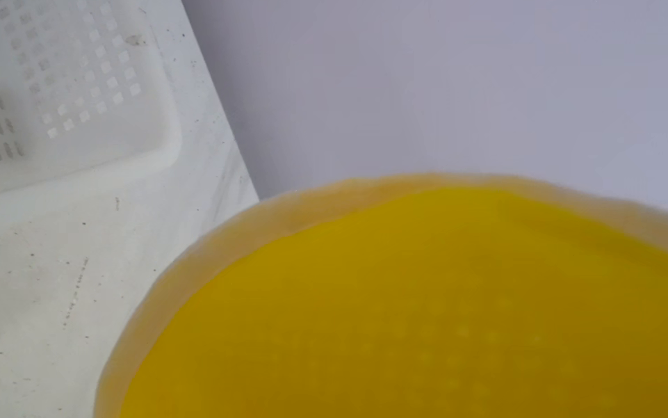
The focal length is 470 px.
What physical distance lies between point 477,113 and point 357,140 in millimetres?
142

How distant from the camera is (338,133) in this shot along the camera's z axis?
0.67 meters

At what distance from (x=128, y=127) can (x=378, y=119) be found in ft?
1.35

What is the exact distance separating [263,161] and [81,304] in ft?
1.39

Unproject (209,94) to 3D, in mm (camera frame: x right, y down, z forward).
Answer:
(-164, -139, 594)

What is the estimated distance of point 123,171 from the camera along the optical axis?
0.24 meters

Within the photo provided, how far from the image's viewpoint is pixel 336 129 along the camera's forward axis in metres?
0.67

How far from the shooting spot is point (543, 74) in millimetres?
604

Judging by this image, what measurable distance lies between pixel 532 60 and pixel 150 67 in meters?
0.46

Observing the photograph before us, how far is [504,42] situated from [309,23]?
0.747 ft

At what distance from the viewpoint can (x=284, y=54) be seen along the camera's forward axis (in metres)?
0.66

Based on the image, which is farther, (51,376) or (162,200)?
(162,200)

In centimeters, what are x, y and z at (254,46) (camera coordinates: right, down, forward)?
(-11.8, -21.4, 66.4)

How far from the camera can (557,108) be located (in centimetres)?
61.0

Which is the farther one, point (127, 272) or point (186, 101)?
point (186, 101)

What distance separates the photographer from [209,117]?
575mm

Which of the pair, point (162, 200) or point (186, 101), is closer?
point (162, 200)

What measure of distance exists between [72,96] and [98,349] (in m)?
0.17

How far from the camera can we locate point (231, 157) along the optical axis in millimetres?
601

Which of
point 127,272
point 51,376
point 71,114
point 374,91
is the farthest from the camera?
point 374,91

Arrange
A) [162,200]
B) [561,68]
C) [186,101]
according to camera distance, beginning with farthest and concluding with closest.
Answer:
[561,68], [186,101], [162,200]

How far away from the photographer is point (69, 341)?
0.939 feet

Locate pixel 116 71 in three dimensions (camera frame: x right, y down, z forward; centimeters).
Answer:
(-14.2, -8.5, 28.6)
